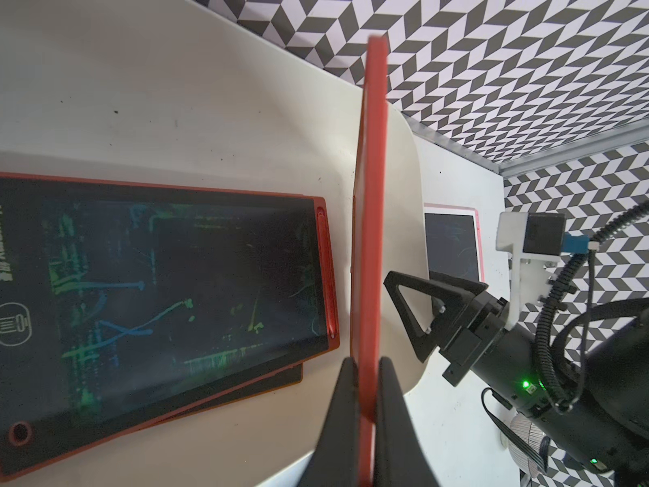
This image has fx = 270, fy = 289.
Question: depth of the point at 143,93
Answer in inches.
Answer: 7.3 in

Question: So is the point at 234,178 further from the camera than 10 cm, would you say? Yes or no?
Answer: yes

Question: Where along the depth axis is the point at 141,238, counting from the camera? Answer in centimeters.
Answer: 17.2 cm

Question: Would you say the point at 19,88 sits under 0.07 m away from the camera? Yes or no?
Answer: no

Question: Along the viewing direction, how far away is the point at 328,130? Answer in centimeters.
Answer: 28.2 cm

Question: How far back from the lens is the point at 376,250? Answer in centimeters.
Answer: 7.6 cm

